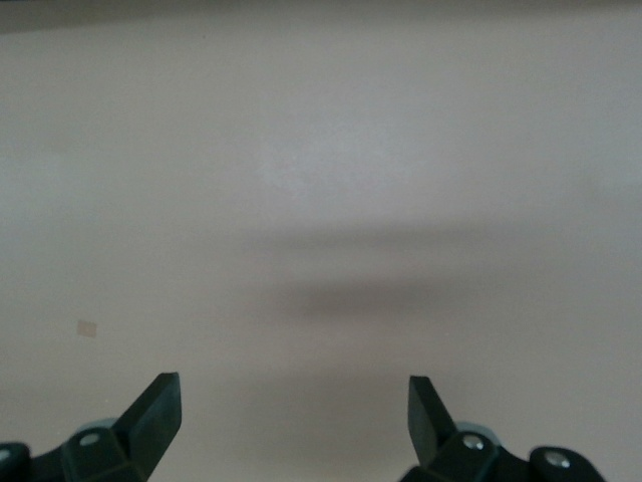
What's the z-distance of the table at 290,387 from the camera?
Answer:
56.7 centimeters.
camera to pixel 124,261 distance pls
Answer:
56.3 centimeters.
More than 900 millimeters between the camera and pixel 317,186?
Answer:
Nope.
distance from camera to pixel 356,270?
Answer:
54.3 centimeters.
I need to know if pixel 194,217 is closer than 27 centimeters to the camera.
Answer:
Nope.
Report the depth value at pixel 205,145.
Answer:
53.7 centimeters.
